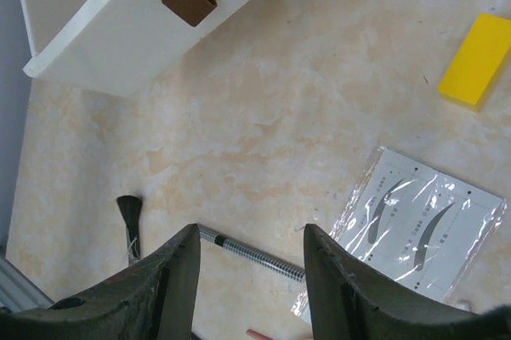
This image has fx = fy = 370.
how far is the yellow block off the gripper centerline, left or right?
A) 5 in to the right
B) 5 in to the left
A

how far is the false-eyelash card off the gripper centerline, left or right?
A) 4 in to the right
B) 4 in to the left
A

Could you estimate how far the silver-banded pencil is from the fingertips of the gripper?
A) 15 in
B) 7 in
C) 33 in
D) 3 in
B

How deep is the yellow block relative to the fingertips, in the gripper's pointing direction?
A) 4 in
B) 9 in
A

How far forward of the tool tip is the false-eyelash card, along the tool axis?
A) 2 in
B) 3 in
A

